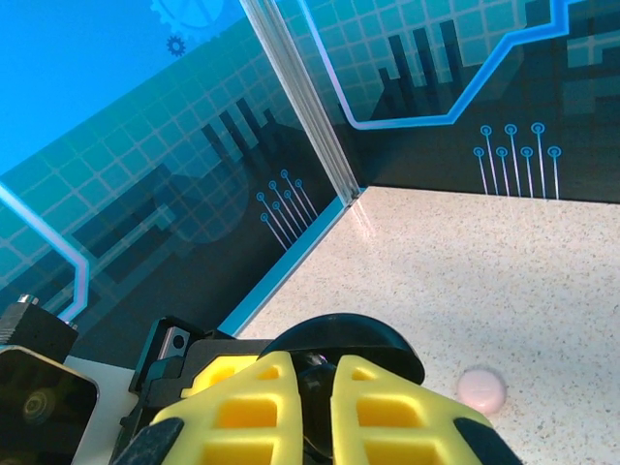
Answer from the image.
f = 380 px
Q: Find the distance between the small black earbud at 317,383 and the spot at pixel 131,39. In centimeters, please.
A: 63.2
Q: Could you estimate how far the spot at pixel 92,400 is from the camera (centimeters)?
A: 12.6
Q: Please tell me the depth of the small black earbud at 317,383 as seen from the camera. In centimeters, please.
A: 9.2
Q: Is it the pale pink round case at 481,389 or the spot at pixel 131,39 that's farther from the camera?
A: spot at pixel 131,39
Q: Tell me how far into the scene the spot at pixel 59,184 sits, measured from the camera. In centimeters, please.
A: 52.7
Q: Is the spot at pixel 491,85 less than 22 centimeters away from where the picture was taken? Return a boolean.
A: false
